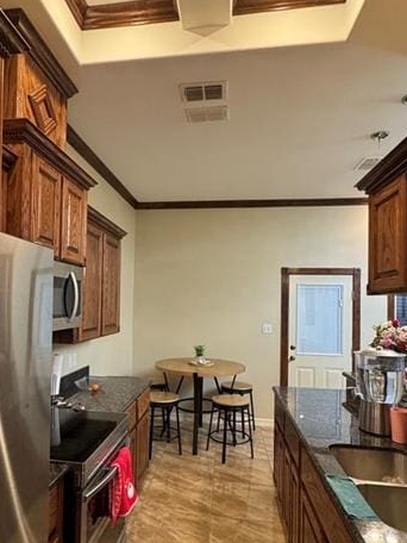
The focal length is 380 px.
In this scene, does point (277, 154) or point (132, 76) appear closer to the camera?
point (132, 76)

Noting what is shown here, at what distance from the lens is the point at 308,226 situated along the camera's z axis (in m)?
5.33

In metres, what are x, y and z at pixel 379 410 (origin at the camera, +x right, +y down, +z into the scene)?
(0.95, 0.77, 2.12)

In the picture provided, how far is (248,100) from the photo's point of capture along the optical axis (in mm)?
2710

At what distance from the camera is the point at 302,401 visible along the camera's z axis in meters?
2.79

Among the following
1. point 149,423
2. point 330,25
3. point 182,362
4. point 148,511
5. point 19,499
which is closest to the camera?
point 19,499

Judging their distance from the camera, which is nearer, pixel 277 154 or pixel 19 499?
pixel 19 499

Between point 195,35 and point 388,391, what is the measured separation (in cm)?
225

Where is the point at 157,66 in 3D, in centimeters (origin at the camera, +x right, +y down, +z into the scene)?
(-28, -118, 229)

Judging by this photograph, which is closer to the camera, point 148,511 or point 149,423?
point 148,511

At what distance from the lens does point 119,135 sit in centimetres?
320

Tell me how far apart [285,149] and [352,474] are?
8.95 ft

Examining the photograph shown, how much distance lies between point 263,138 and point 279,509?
3.02 metres

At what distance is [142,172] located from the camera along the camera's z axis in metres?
4.17

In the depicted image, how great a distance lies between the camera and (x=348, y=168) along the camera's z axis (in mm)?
4167

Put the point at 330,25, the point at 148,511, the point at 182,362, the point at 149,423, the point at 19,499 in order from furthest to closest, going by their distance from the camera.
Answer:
the point at 182,362 > the point at 149,423 > the point at 148,511 > the point at 330,25 > the point at 19,499

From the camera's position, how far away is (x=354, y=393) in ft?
9.20

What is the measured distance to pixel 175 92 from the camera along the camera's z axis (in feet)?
8.46

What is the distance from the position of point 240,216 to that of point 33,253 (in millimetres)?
4461

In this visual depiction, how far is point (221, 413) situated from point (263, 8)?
13.2 feet

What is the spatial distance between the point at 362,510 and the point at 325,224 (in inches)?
173

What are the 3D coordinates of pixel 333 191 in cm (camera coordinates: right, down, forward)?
(159, -97, 497)

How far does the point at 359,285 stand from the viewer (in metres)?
5.22
